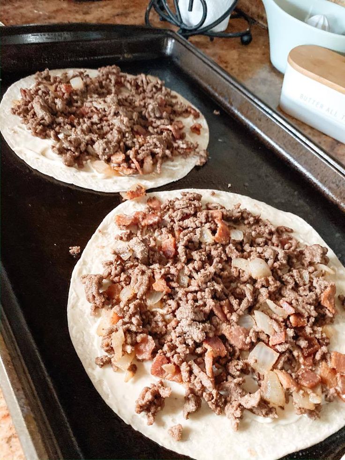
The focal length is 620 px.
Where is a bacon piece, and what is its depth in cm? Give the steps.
Location: (329, 298)
Endpoints: (329, 285), (331, 312)
Size in the image = √((331 − 329)² + (312 − 285)²) = 27 px
True size ≈ 1.9 cm
Distance = focal length × true size / size in the image = 620 × 1.9 / 27 = 43.6 cm
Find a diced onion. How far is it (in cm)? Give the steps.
Location: (273, 389)
Endpoints: (266, 373), (280, 406)
Size in the image = √((280 − 266)² + (406 − 373)²) = 36 px
True size ≈ 2.2 cm
Distance = focal length × true size / size in the image = 620 × 2.2 / 36 = 37.9 cm
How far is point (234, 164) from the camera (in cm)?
52.5
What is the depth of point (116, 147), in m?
0.496
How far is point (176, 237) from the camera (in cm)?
45.0
